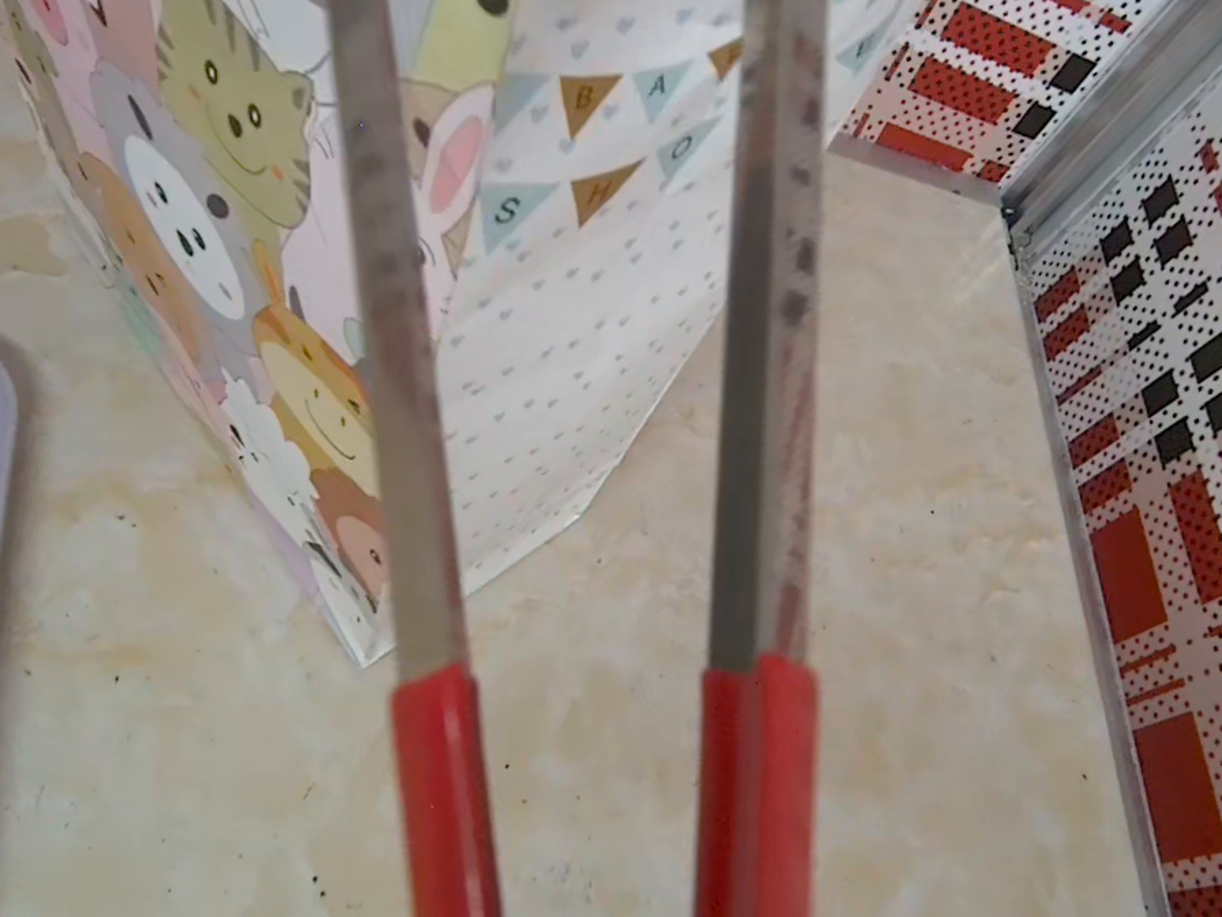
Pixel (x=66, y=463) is 0.000 m above the work surface.
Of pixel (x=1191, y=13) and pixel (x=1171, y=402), pixel (x=1171, y=402) is lower.
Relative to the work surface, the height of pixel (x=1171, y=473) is 0.015 m.
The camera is 0.340 m above the work surface.
